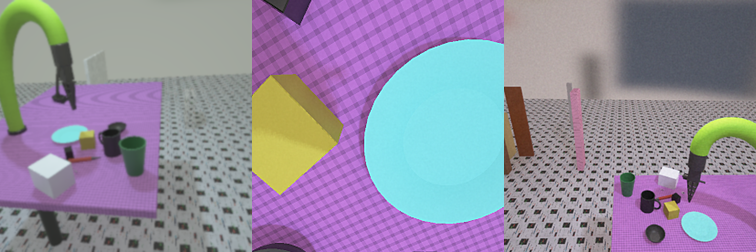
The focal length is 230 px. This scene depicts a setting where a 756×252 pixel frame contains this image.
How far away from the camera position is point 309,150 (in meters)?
0.149

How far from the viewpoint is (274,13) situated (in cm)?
18.3

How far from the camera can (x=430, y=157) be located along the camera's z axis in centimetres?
21.4

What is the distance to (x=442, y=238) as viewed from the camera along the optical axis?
9.43 inches

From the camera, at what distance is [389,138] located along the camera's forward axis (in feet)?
0.657

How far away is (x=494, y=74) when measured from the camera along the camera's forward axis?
0.640 ft

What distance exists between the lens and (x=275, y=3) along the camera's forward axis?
14.5 cm

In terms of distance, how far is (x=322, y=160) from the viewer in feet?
0.692

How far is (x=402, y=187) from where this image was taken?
0.210 m
